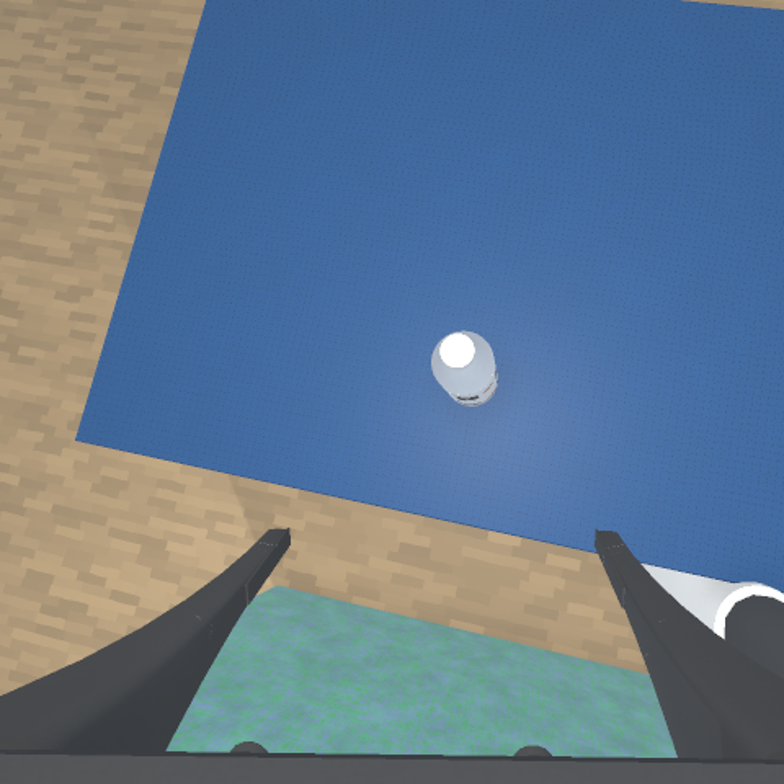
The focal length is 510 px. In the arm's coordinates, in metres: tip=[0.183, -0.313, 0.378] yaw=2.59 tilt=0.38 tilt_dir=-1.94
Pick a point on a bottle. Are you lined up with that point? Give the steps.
Bottle: at (466, 368)
Going straight down, the gripper lands at: (494, 485)
Error right in the image ≈ -0.019 m
Error up in the image ≈ 0.107 m
Image right, in the arm's axes = (cos(yaw), sin(yaw)) = (cos(2.59), sin(2.59)) = (-0.852, 0.524)
Image up, in the arm's axes = (-sin(yaw), cos(yaw)) = (-0.524, -0.852)
Move = error right * image right + error up * image up = -0.019 * (-0.852, 0.524) + 0.107 * (-0.524, -0.852) = (-0.040, -0.101) m
Target = tip + move = (0.183, -0.313) + (-0.040, -0.101) = (0.143, -0.414) m
Distance to move = sqrt((-0.040)^2 + (-0.101)^2) = 0.109 m
Lined up (within 0.02 m)? 0.109 >= 0.02, so no
